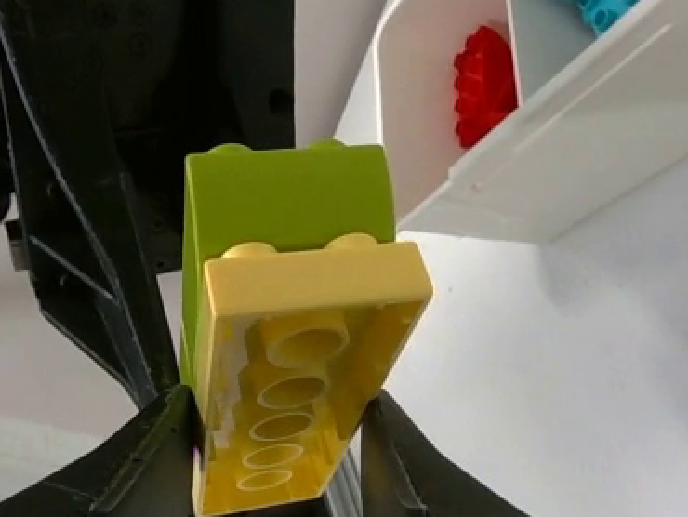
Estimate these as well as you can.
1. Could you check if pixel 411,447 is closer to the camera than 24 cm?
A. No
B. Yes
B.
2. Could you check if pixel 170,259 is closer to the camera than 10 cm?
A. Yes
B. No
B.
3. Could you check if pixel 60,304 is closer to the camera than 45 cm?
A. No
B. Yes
B.
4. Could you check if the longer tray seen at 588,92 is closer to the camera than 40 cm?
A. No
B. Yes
B.
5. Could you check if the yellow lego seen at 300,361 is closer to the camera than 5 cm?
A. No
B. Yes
A.
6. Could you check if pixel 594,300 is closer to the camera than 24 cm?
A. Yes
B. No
B.
